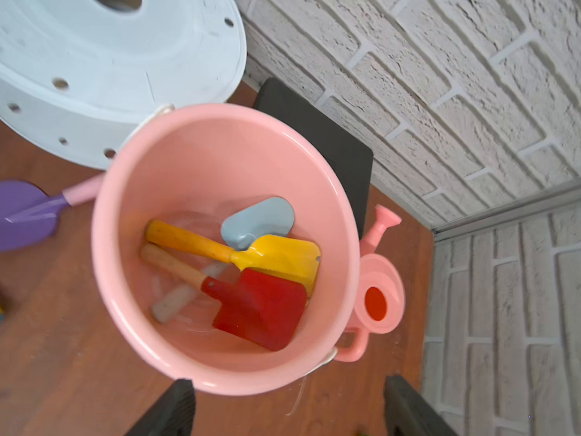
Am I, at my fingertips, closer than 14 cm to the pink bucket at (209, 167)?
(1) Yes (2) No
(2)
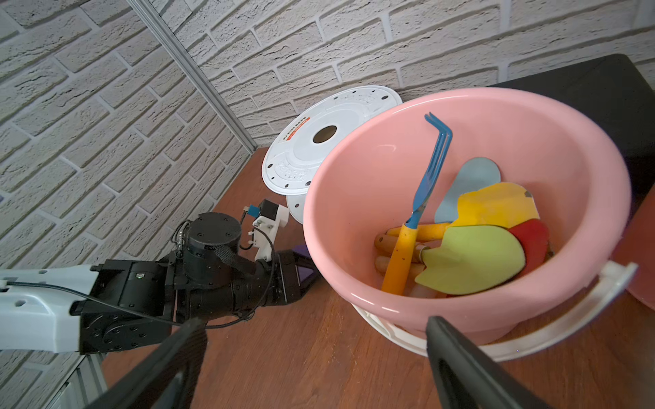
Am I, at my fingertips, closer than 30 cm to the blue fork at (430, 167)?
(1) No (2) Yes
(2)
